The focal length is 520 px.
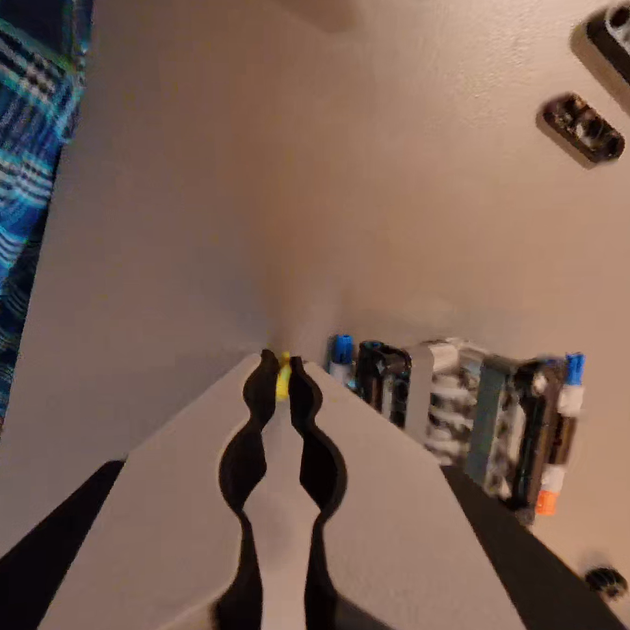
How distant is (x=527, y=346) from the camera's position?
16.4cm

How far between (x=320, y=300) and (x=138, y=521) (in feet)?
0.303

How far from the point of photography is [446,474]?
0.090m

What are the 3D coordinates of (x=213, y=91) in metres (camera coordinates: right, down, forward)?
(-0.026, -0.053, 0.142)

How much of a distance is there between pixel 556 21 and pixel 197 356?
124 mm

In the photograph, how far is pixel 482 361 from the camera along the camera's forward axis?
0.462ft

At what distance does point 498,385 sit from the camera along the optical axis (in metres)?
0.136

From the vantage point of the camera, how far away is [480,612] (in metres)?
0.064

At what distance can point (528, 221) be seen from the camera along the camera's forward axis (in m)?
0.156

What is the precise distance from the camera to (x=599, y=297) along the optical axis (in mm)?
163

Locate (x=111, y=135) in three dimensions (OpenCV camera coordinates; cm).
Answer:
(-5.2, -4.3, 14.2)

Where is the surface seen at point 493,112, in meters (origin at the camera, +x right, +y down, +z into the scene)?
(0.045, -0.049, 0.149)

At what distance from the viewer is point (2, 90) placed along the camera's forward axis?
0.089 metres

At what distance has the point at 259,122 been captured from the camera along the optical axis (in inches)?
5.68
